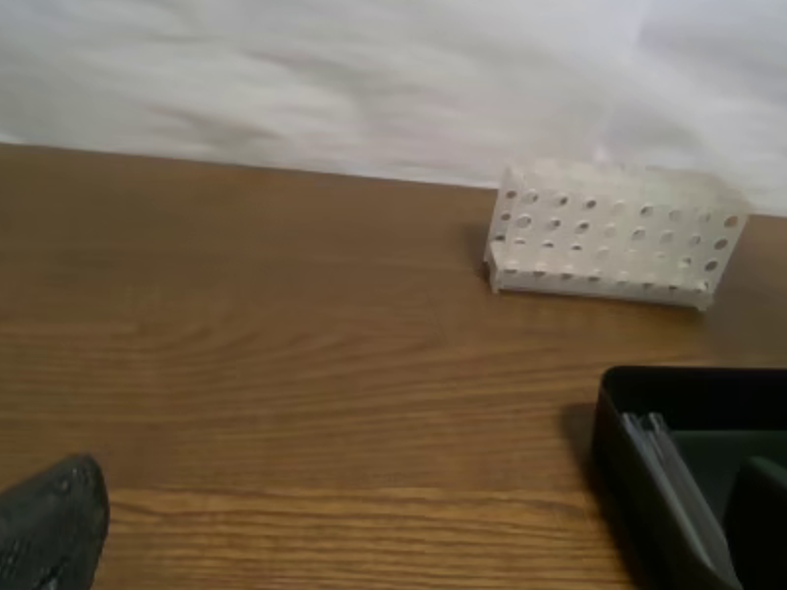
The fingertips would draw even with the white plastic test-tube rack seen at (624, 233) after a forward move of 38.7 cm.
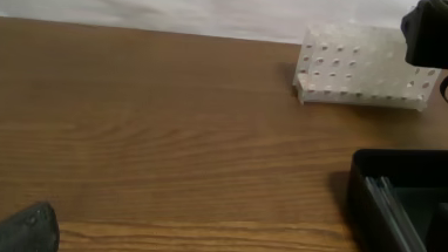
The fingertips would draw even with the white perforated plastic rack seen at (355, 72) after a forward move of 38.5 cm.
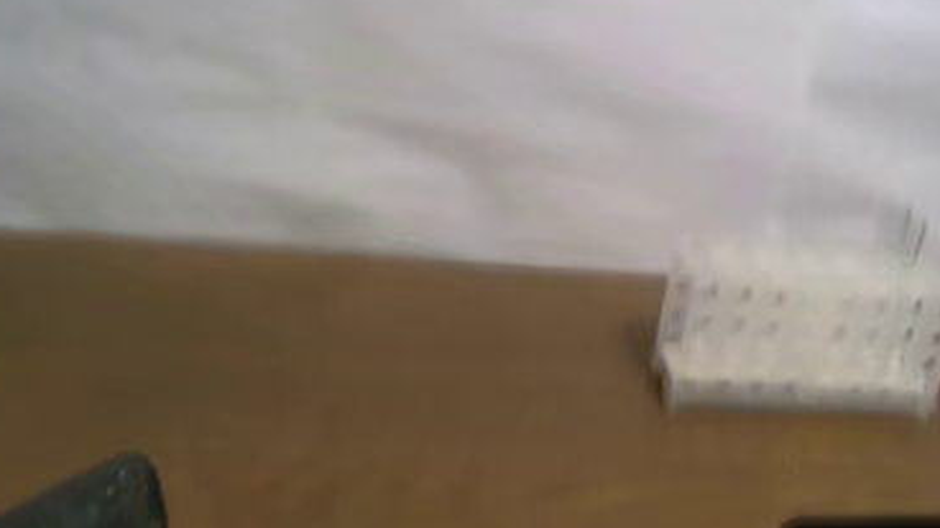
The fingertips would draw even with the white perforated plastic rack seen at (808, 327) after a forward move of 35.9 cm.
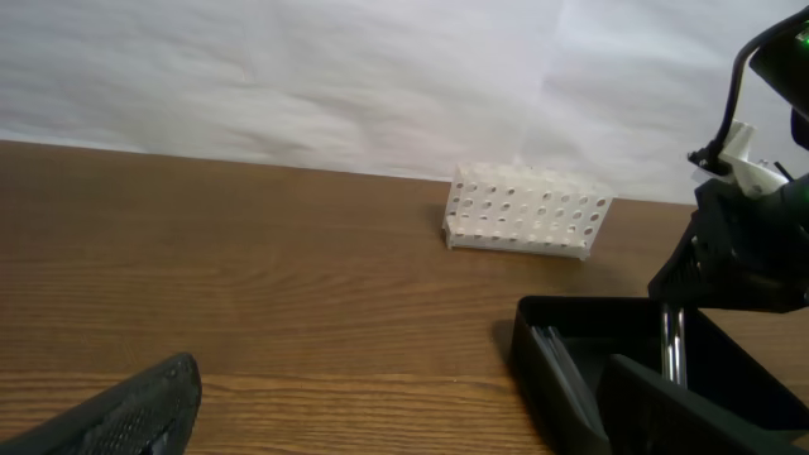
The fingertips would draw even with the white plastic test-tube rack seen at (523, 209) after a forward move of 38.5 cm.
